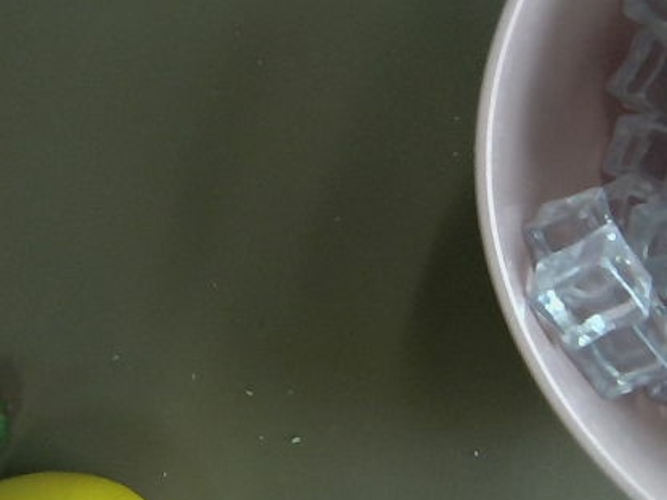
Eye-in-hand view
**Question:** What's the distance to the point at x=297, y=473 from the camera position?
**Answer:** 280 millimetres

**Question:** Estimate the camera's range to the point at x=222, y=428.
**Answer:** 286 millimetres

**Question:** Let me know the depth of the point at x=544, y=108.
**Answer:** 216 millimetres

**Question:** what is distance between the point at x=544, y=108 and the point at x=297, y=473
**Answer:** 160 millimetres

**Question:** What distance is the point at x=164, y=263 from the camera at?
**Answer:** 291 millimetres

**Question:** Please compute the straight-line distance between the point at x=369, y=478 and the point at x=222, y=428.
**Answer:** 59 millimetres

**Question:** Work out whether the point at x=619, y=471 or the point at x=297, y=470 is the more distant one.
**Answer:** the point at x=297, y=470

